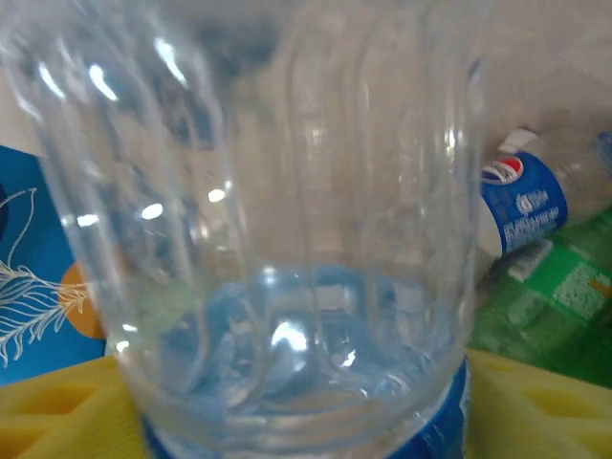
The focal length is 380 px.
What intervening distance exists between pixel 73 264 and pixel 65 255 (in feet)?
0.059

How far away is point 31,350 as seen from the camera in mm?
561

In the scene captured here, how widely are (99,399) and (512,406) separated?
0.075 metres

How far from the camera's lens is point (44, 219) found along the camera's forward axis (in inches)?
22.24

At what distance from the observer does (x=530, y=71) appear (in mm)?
224

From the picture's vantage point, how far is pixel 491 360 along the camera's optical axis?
0.083 metres

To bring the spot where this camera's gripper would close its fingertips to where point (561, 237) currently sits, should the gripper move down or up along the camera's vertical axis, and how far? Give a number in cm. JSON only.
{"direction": "up", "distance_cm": 2.9}

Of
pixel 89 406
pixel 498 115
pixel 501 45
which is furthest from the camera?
pixel 498 115

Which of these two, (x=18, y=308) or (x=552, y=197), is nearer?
(x=552, y=197)

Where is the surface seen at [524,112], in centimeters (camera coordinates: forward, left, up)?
(26.3, -15.6, 8.3)

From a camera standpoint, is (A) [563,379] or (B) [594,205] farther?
(B) [594,205]

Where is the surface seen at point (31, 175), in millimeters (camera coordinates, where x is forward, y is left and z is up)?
(551, 405, 80)

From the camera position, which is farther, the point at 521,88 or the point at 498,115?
the point at 498,115

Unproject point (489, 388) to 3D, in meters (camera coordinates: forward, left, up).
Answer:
(0.076, -0.038, -0.032)

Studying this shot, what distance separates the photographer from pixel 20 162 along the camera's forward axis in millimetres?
542

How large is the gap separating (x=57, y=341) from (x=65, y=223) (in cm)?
18.7

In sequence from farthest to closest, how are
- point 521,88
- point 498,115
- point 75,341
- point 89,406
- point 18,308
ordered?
point 75,341 > point 18,308 > point 498,115 > point 521,88 > point 89,406

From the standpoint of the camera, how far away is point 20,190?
543 mm

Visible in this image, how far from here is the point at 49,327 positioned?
575 mm

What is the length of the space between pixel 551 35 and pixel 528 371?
0.626ft

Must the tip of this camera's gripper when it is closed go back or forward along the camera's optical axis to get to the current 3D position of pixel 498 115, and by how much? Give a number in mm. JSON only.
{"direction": "forward", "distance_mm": 182}

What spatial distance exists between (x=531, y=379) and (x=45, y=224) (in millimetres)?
661

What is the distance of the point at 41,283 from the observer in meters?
0.566

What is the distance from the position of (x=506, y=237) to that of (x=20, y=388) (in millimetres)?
226

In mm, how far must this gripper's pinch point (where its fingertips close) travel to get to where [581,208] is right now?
215

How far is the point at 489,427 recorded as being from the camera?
7.6cm

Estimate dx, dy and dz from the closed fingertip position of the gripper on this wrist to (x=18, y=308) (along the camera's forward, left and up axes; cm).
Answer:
(45.4, 42.2, -8.3)
